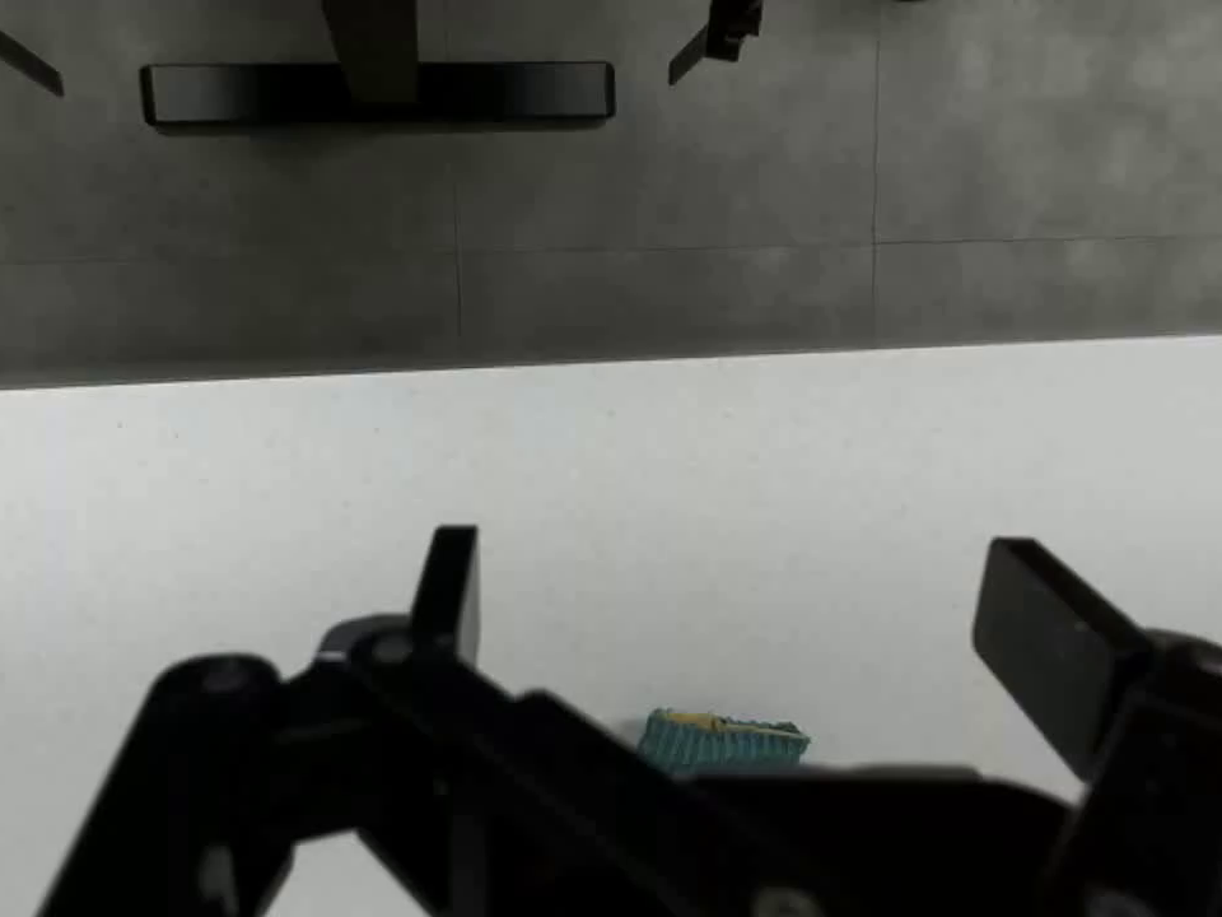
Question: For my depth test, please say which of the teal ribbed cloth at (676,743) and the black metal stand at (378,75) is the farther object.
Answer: The black metal stand.

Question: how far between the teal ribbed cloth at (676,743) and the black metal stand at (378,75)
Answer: 909 mm.

